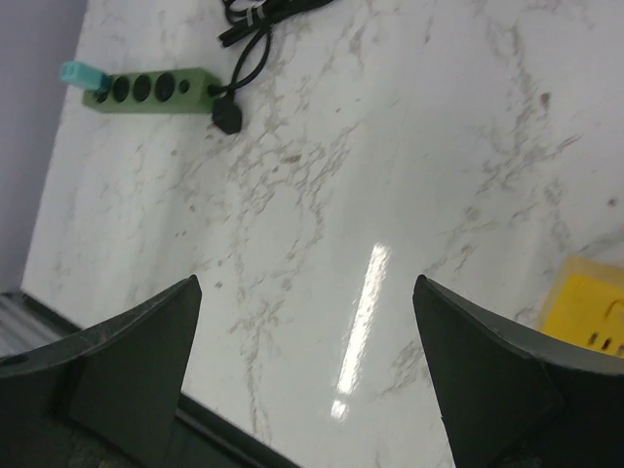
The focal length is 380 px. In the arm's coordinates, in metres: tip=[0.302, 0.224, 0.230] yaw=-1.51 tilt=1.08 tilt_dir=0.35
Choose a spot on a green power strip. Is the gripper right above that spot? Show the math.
Green power strip: at (168, 92)
Spot straight below the gripper: (422, 288)
Error right in the picture ≈ -0.286 m
Error up in the picture ≈ 0.240 m
Picture right, in the arm's axes = (cos(yaw), sin(yaw)) = (cos(-1.51), sin(-1.51)) = (0.061, -0.998)
Picture up, in the arm's axes = (-sin(yaw), cos(yaw)) = (0.998, 0.061)
Move = error right · picture right + error up · picture up = -0.286 · (0.061, -0.998) + 0.240 · (0.998, 0.061) = (0.222, 0.300) m
Goal = tip + move = (0.302, 0.224) + (0.222, 0.300) = (0.524, 0.524) m
Distance to move = √(0.222² + 0.300²) = 0.373 m
Lined up (within 0.02 m)? 0.373 ≥ 0.02, so no
